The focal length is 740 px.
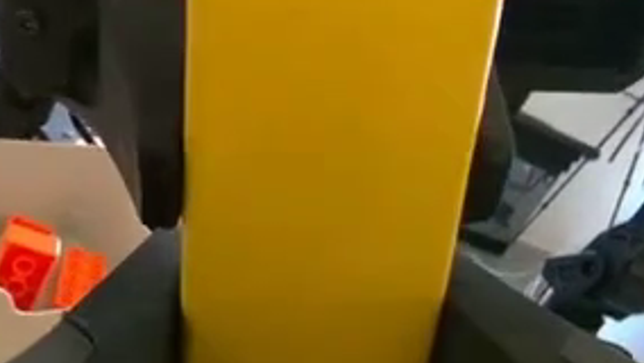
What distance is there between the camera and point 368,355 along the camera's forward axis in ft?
0.281

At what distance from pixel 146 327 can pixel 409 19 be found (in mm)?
39

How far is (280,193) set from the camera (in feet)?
0.249

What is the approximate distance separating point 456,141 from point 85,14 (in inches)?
3.44

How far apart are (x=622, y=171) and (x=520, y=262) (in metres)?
0.654

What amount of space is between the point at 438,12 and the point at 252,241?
3.0 cm

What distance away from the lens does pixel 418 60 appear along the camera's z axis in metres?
0.072

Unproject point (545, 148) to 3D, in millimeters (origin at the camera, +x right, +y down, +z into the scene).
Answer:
(1052, -165, 3683)

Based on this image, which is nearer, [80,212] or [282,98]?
[282,98]

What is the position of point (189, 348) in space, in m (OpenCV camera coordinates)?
(-0.015, 0.019, 0.082)

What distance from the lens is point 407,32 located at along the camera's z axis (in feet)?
0.232

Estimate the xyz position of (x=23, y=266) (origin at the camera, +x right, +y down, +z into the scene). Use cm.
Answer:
(-18.5, 5.3, 43.9)

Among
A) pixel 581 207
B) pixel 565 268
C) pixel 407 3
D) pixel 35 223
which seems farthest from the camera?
pixel 581 207

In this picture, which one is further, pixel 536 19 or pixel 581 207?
pixel 581 207

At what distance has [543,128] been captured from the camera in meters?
3.625

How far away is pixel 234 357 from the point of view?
0.276 ft

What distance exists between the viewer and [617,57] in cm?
18.4

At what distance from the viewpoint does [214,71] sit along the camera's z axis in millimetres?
70

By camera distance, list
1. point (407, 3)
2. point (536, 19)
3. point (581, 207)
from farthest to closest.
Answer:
point (581, 207)
point (536, 19)
point (407, 3)

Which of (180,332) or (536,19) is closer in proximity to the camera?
(180,332)

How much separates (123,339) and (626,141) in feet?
12.810

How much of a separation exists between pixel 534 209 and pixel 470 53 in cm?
382.3

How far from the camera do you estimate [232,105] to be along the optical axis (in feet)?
0.235
